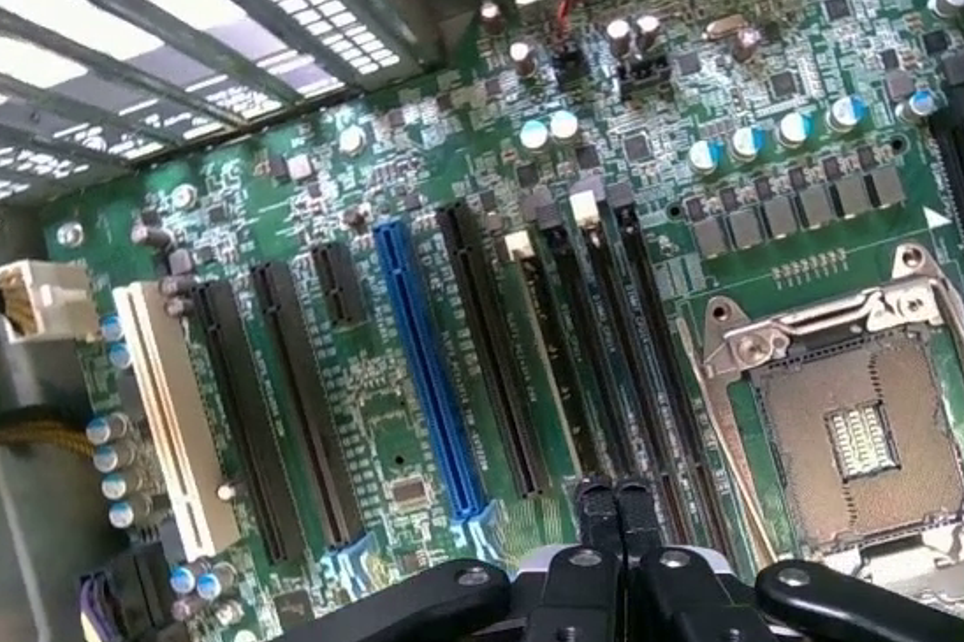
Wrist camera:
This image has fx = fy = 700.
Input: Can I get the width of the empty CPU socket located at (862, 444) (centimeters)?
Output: Roughly 4.9 centimeters.
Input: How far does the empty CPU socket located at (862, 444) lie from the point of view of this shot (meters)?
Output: Maybe 0.200 meters.
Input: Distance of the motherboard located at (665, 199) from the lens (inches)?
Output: About 8.1 inches.
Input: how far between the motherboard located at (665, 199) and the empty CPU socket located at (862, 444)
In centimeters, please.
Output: roughly 9.2 centimeters
